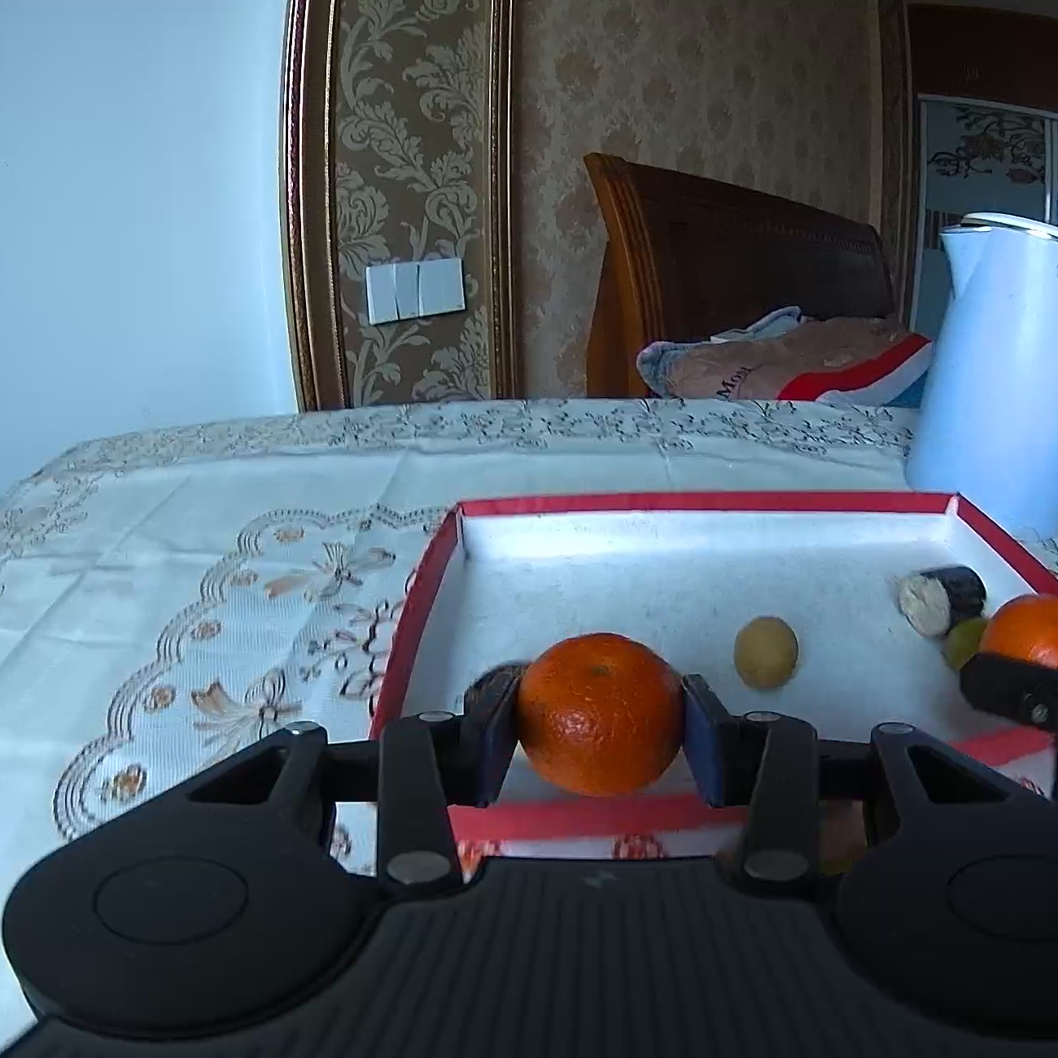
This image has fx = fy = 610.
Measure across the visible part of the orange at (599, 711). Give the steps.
True size ≈ 3.9 cm
Endpoints: (599, 632), (599, 795)
Size in pixels = 795 − 632 = 163 px
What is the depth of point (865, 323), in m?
1.685
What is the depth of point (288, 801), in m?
0.069
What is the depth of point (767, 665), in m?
0.237
